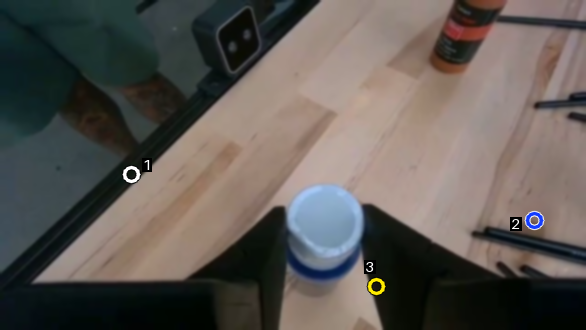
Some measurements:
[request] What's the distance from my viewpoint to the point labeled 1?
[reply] around 214 millimetres
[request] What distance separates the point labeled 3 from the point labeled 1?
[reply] around 195 millimetres
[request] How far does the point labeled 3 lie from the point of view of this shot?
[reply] around 86 millimetres
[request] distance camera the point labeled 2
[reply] around 201 millimetres
